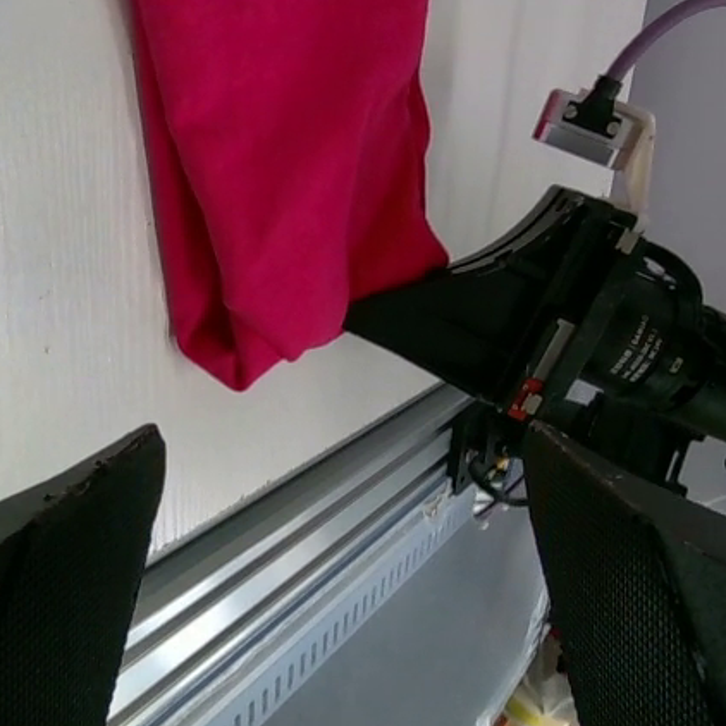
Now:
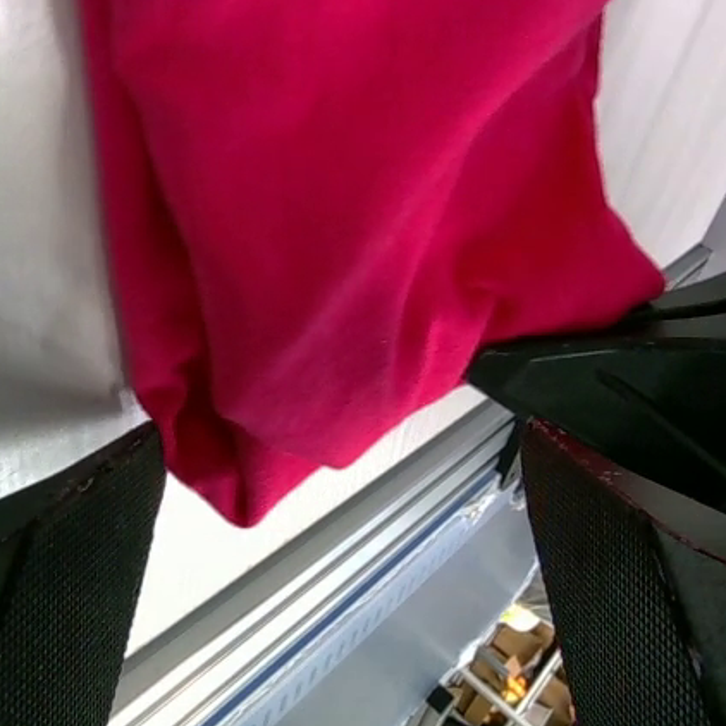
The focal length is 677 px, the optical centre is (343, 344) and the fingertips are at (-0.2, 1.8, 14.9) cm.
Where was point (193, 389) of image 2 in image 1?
[209, 302]
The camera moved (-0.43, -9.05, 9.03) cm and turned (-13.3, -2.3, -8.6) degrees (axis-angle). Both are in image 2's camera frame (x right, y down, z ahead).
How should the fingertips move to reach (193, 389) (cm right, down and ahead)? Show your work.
Match in image 1: (209, 302)
Lens distortion: small
With the camera's turn undone = (209, 302) rotated by (13.3, 2.3, 8.6) degrees = (252, 122)
Parallax in y = 122 - 389 = -267 px
Pixels from centre = 122 - 344 = -222 px
Depth = (focal length * move down - pixels from centre * move ahead) / parallax = (677 * (-9.05) - (-222) * 9.03) / (-267) = (-6126.85 - (-2004.66)) / (-267) = -4122.19 / (-267) = 15.4 cm
Right of the camera = (x - centre x) * depth / focal length = (193 - 343) * 15.4 / 677 = -3.4 cm
Down from the camera = (y - centre y) * depth / focal length = (389 - 344) * 15.4 / 677 = 1.0 cm
From the fingertips = (right, down, depth) - fingertips = (-3.4, 1.0, 15.4) - (-0.2, 1.8, 14.9) = (-3.2, -0.8, 0.5) cm
Would the fingertips close on that exact spot? maybe
